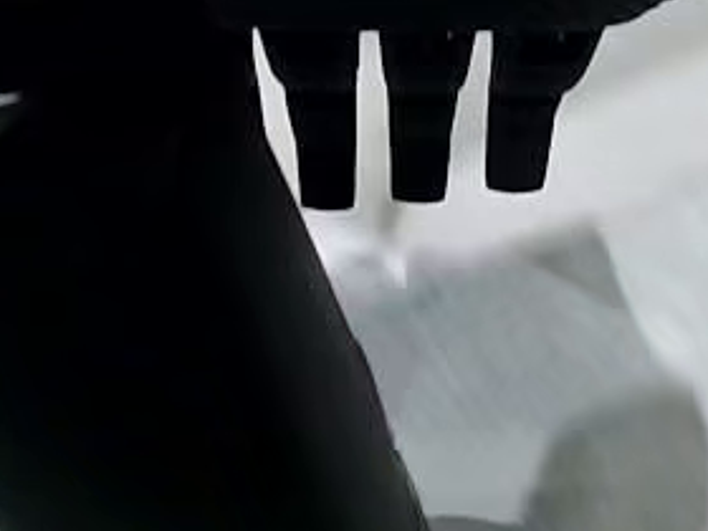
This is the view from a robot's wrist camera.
Prompt: Distance from the spot at pixel (241, 18) to the spot at pixel (292, 398)?
[A] 2 centimeters
[B] 14 centimeters
[C] 8 centimeters
[D] 4 centimeters
Response: D

Prompt: What's the range from the camera to the spot at pixel (292, 398)?
[A] 17 centimeters
[B] 9 centimeters
Response: B

Prompt: Estimate the real-world distance between the spot at pixel (292, 347) and the spot at pixel (577, 8).
[A] 5 centimeters
[B] 2 centimeters
Response: A

Prompt: How far away does the spot at pixel (577, 8) sit from the point where this was shot?
[A] 8 centimeters
[B] 4 centimeters
Response: A

Prompt: Estimate the distance from the camera to the spot at pixel (292, 347).
[A] 4 centimeters
[B] 2 centimeters
[C] 9 centimeters
[D] 1 centimeter
Response: C

